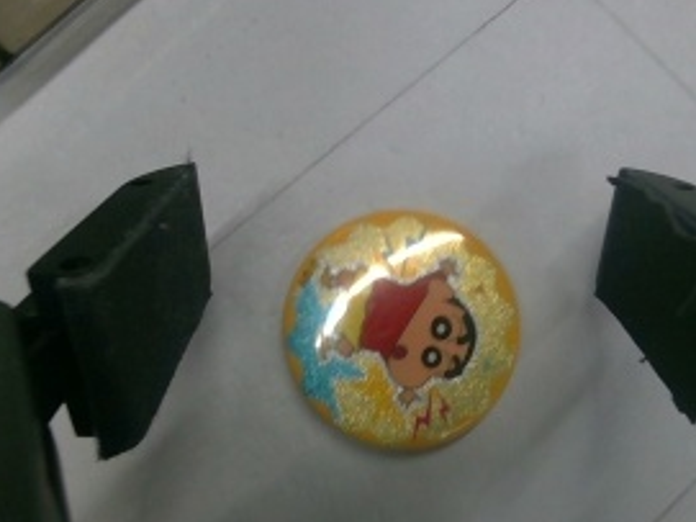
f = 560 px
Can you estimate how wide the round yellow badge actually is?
Approximately 43 mm

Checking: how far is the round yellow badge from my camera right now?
Approximately 102 mm

